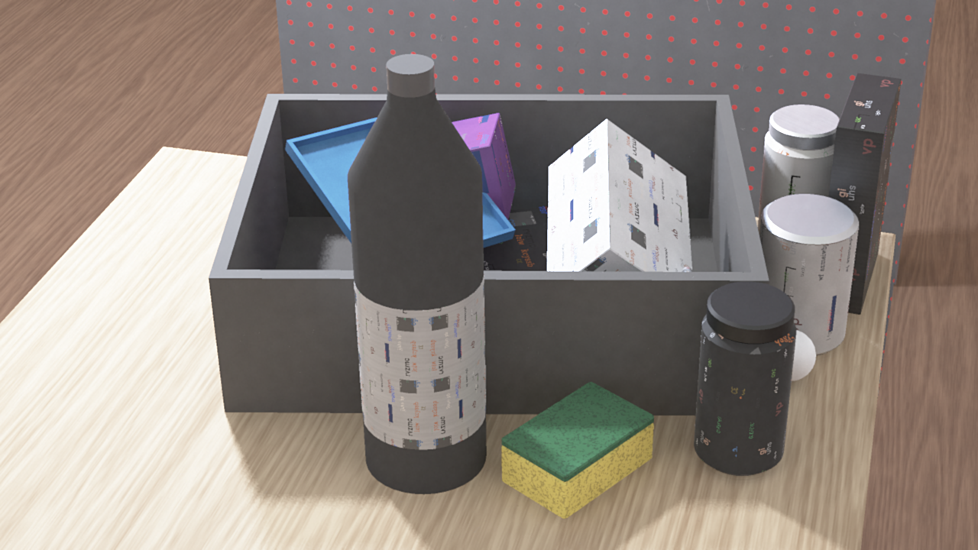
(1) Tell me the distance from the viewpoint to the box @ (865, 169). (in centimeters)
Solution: It's 127.7cm away.
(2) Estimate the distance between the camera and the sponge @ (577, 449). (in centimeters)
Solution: Approximately 113.7cm.
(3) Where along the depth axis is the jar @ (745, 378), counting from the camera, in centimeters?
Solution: Close to 112.0cm.
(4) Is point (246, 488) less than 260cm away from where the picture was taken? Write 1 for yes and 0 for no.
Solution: 1
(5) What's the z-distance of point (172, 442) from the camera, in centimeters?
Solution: I'd estimate 121.3cm.
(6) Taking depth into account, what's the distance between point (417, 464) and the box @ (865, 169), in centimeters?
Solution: Just about 42.4cm.
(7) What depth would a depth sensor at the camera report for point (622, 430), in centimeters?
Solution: It's 115.5cm away.
